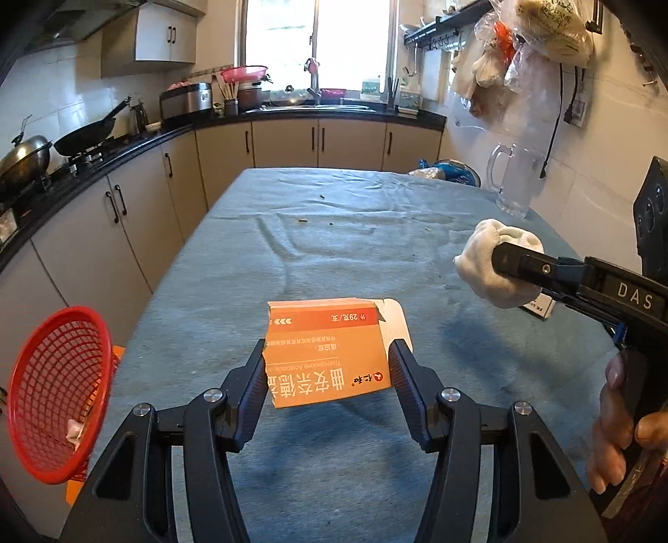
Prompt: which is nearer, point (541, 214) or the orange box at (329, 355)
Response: the orange box at (329, 355)

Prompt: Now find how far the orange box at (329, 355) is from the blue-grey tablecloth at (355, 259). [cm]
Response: Straight line: 17.7 centimeters.

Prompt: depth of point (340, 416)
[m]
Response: Maybe 0.150 meters.

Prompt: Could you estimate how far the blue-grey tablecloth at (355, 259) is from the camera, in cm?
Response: 27.9 centimeters or so.

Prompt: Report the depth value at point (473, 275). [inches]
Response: I'd say 6.1 inches.

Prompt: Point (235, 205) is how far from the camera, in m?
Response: 0.368 meters, roughly.

